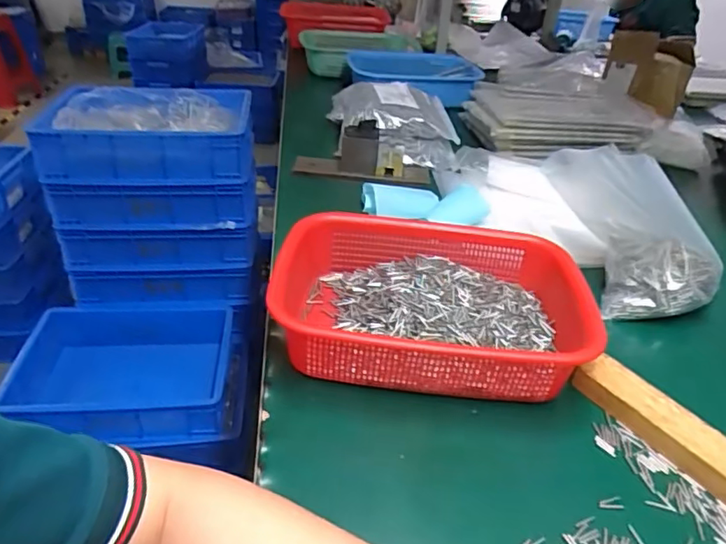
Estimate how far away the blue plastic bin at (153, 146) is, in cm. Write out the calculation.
Endpoints: (25, 133), (253, 135)
True span: about 48.8 cm
Span in the image = sqrt((253 - 25)^2 + (135 - 133)^2) = 228 px
Focal length: about 550 px
Distance = focal length * true span / span in the image = 550 * 48.8 / 228 = 117.7 cm
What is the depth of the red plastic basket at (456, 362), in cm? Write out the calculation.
Endpoints: (265, 294), (607, 335)
True span: about 33.6 cm
Span in the image = sqrt((607 - 265)^2 + (335 - 294)^2) = 344 px
Distance = focal length * true span / span in the image = 550 * 33.6 / 344 = 53.7 cm
